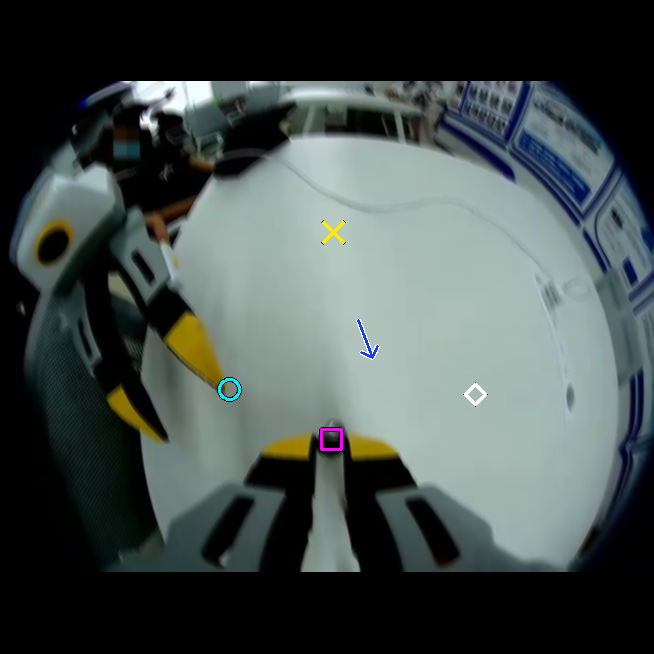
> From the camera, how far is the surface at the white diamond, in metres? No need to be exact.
about 0.18 m
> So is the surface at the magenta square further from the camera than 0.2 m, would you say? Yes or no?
no
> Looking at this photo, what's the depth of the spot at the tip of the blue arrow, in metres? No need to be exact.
about 0.19 m
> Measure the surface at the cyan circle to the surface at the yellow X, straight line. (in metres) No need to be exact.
about 0.21 m
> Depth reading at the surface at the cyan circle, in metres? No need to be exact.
about 0.17 m
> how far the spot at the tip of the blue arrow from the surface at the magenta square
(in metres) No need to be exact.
about 0.09 m
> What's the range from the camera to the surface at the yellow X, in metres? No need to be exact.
about 0.24 m
